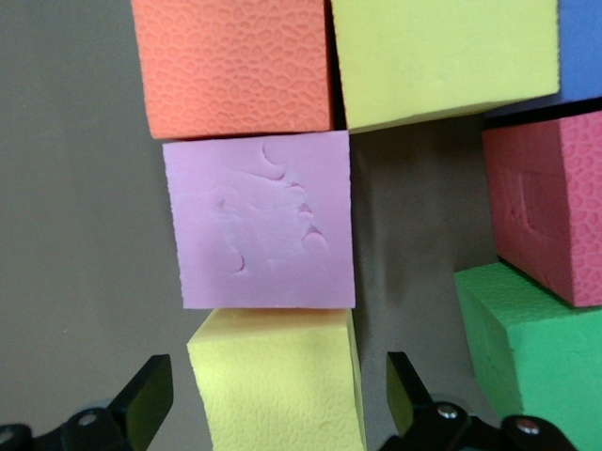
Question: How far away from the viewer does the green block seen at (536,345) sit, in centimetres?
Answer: I'd estimate 11.9 centimetres.

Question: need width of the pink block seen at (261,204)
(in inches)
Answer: I'd estimate 2.4 inches.

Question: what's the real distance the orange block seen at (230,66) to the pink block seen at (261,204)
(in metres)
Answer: Close to 0.044 metres.

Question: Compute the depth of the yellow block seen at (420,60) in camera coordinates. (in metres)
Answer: Estimated at 0.106 metres.

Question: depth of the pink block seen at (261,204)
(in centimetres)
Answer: That's 12.0 centimetres.

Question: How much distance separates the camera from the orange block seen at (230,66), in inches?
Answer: It's about 4.4 inches away.

